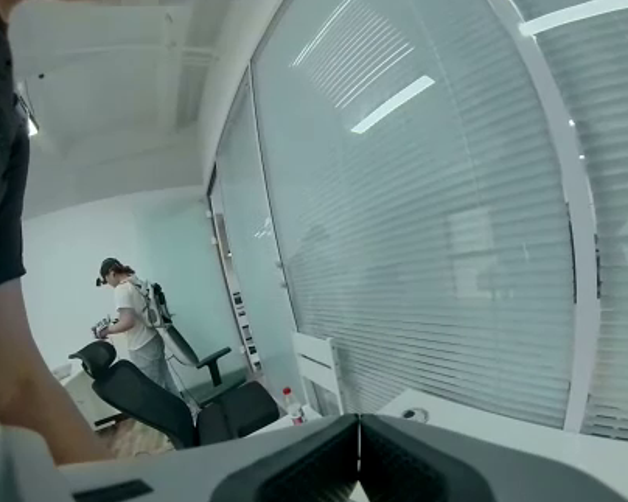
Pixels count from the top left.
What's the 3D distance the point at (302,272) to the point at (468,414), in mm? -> 765
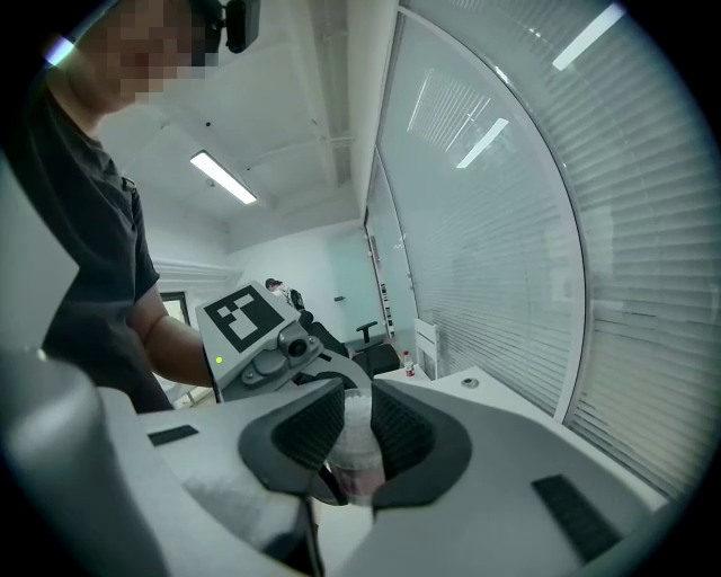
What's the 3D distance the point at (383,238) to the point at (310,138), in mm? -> 1943
